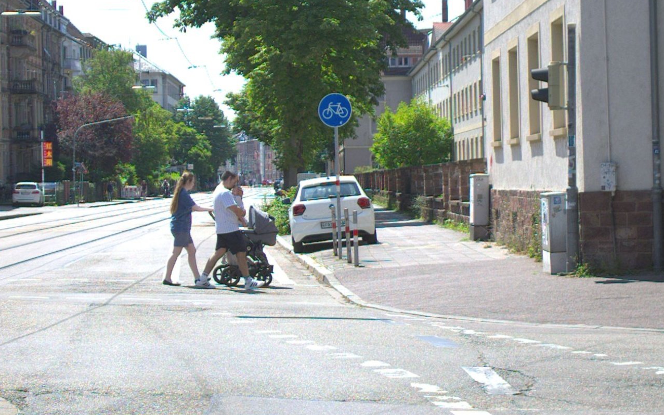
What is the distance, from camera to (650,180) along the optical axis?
75.9 feet

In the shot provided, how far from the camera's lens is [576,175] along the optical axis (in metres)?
25.6

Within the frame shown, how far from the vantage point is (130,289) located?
24.1 m

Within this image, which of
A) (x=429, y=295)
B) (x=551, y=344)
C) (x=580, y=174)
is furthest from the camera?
(x=580, y=174)

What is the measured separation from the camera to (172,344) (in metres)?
16.1

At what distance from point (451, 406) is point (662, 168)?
11.7 metres

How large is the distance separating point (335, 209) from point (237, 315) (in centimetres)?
1574

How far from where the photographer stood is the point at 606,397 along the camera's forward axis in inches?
498

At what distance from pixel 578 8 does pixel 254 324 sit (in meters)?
8.25

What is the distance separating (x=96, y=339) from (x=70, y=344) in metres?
0.71

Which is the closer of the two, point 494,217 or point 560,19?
point 560,19

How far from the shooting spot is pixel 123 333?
17.3m

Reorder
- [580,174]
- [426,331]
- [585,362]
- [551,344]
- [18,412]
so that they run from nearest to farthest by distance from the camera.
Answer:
1. [18,412]
2. [585,362]
3. [551,344]
4. [426,331]
5. [580,174]

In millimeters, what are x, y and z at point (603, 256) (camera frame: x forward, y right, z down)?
(23269, 3529, 631)

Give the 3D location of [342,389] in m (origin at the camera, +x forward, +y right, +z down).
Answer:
(12.89, 0.08, 1.31)

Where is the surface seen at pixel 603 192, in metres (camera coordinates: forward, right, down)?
(23.27, 3.53, -0.19)

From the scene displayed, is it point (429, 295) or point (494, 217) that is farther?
point (494, 217)

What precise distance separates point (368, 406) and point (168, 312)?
8.46 metres

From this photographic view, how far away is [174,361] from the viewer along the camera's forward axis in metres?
14.5

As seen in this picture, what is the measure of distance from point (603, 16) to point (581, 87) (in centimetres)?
159

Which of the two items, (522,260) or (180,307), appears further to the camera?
(522,260)

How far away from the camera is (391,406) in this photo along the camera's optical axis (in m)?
12.1

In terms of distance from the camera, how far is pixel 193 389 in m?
12.5
